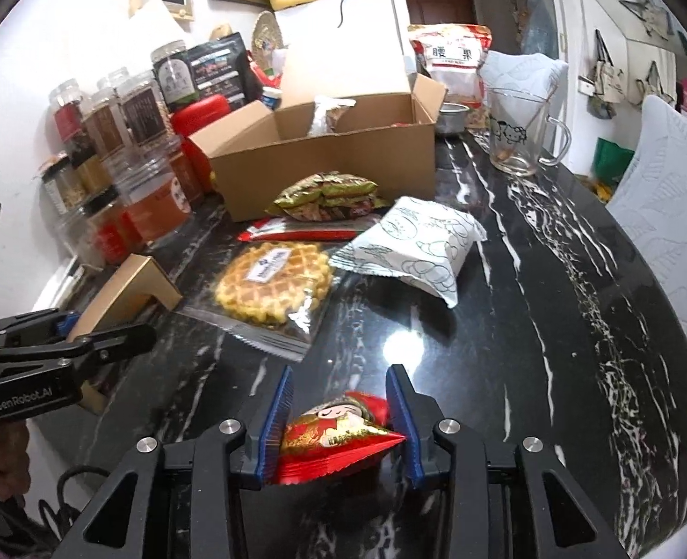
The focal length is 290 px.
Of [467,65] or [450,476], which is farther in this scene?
[467,65]

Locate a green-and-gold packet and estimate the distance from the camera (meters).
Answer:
(329,199), 0.227 meters

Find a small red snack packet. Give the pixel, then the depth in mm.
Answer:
[341,438], 78 mm

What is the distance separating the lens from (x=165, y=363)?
7.43 inches

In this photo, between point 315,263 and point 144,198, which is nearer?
point 315,263

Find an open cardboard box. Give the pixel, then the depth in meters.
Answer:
[327, 161], 0.257 meters

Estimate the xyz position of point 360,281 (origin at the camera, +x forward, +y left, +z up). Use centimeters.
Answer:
(21.8, -1.3, -0.1)

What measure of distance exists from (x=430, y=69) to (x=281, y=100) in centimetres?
29.7

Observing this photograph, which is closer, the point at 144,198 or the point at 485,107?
the point at 144,198

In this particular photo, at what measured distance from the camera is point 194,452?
59 mm

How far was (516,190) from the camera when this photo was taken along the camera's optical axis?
0.952 feet

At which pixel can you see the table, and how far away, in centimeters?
(509,302), 17.9 centimeters

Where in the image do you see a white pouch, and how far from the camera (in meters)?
(416, 250), 0.178 meters

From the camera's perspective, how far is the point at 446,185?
0.31 m

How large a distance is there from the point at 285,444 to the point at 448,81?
613 mm

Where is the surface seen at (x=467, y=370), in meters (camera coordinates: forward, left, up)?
(0.151, -0.073, -0.052)

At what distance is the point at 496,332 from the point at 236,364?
0.17 metres

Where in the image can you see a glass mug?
(517, 128)

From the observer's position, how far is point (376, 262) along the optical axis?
191 mm

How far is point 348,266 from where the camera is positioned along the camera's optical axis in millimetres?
201

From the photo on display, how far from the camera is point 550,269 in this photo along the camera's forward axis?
193 millimetres

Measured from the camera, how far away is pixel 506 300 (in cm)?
18.1

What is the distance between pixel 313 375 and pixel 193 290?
156 mm
